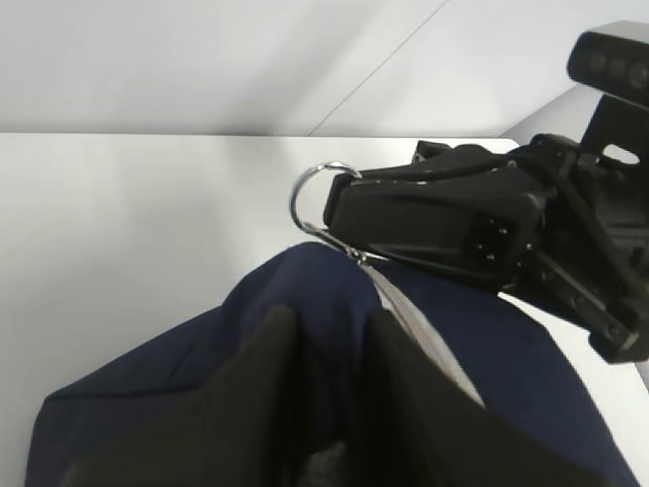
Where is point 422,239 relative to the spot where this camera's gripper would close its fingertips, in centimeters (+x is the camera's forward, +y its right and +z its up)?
(7.0, 3.5, 2.7)

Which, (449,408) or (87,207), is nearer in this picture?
(449,408)

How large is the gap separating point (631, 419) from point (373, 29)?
56.5 cm

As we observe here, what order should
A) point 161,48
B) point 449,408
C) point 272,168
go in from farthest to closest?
point 272,168, point 161,48, point 449,408

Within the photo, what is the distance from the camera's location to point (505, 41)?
49.3 centimetres

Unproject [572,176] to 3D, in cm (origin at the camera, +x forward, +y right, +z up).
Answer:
(20.2, 10.0, 2.1)

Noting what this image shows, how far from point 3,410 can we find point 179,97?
0.226 m

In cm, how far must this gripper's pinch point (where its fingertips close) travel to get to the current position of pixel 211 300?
24.4

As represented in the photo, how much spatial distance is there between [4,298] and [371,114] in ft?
1.196

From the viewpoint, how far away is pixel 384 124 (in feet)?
1.802

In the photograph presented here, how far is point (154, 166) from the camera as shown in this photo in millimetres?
372

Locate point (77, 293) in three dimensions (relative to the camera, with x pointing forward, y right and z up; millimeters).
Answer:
(296, -145, -39)

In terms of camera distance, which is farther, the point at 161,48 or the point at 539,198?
the point at 161,48

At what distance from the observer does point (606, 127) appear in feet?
0.733

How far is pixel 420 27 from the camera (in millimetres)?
414

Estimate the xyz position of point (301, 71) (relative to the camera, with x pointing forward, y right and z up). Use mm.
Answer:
(399, -18, 124)

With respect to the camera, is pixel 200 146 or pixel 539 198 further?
pixel 200 146

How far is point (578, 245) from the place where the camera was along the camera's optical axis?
18.8 cm

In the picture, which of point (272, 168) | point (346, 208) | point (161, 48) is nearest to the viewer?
point (346, 208)

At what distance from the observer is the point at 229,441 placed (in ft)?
0.210

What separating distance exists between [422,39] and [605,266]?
30.6cm

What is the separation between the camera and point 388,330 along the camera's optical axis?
0.104 meters

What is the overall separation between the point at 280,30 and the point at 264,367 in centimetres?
30.4

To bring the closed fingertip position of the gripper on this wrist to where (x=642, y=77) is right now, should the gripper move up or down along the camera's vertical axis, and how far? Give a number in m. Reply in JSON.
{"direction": "up", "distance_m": 0.089}

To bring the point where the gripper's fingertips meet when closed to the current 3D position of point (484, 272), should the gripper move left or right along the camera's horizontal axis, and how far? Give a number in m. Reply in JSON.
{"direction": "right", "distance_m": 0.060}

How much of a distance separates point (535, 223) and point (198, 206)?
0.844 ft

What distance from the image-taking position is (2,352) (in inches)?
10.03
